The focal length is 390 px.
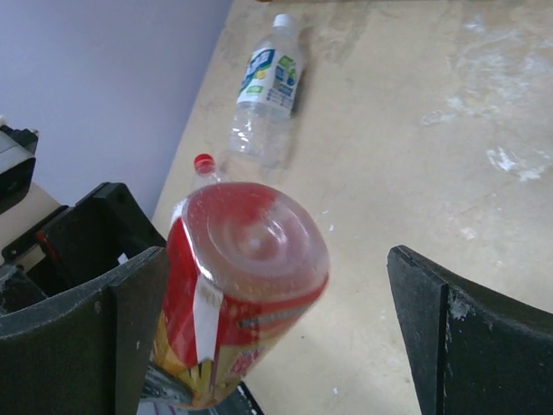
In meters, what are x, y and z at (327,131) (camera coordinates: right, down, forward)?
(0.061, -0.090, 0.466)

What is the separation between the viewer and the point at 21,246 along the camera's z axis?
0.22 meters

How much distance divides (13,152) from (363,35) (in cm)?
38.5

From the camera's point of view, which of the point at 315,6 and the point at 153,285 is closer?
the point at 153,285

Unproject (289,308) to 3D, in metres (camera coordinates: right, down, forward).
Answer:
(0.005, 0.042, 0.163)

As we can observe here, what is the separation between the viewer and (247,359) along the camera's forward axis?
0.603 ft

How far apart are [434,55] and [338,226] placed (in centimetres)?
19.4

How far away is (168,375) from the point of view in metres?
0.22

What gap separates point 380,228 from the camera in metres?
0.38

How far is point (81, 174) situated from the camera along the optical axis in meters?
0.76

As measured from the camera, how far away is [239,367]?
0.19m

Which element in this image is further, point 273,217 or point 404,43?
point 404,43

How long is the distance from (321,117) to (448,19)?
170mm

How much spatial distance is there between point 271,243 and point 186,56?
702 millimetres

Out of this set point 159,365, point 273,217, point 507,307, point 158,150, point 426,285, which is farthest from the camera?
point 158,150

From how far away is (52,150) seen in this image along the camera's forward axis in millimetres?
720

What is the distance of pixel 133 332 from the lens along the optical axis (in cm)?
11.4

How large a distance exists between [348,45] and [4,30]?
54.8cm

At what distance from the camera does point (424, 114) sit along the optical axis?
0.37 metres

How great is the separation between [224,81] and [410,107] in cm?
41.6

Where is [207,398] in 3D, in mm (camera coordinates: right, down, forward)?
(-39, 107, 218)

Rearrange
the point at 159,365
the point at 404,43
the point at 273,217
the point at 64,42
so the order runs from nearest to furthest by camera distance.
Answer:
the point at 273,217 < the point at 159,365 < the point at 404,43 < the point at 64,42

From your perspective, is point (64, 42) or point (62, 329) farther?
point (64, 42)
